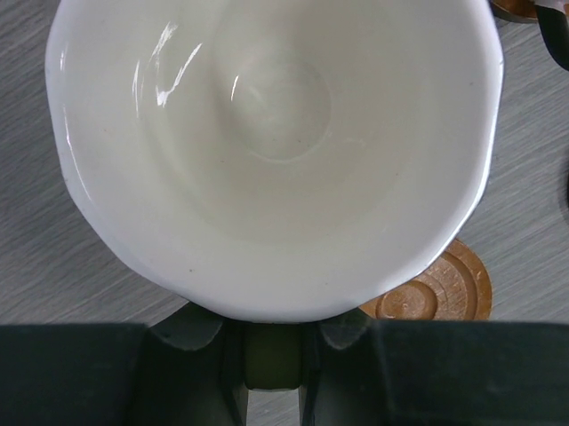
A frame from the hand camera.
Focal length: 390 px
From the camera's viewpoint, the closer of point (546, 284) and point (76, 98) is point (76, 98).
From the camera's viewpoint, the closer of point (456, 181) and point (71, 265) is point (456, 181).
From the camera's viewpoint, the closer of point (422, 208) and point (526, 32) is point (422, 208).
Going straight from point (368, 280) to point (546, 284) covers 24.3 cm.
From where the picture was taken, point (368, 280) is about 8.0 cm away.
